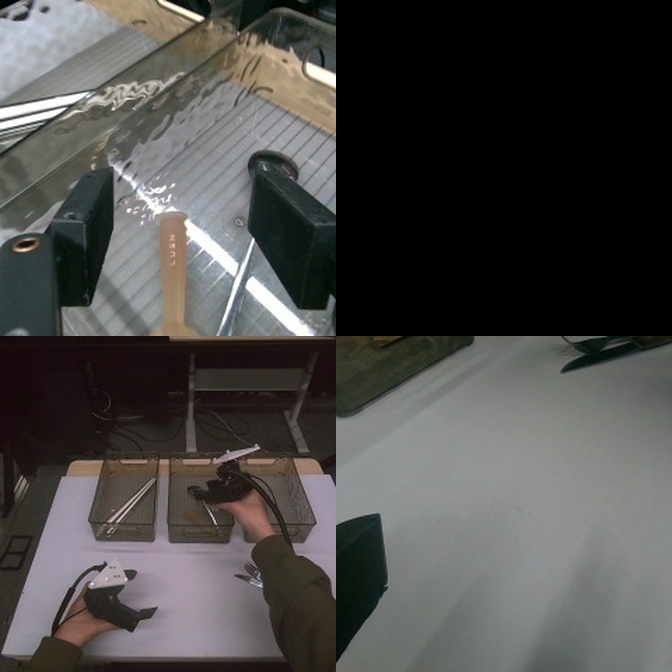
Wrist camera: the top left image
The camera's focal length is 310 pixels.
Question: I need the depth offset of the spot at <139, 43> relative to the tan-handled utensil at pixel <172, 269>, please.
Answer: Roughly 6.2 inches farther from the camera.

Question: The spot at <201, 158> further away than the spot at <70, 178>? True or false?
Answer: True

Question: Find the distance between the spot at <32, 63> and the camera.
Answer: 12.2 inches, roughly.

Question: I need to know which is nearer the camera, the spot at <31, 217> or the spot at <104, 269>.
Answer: Should be the spot at <31, 217>.

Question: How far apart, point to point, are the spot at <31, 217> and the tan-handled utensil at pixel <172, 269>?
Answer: It's about 3.5 inches.

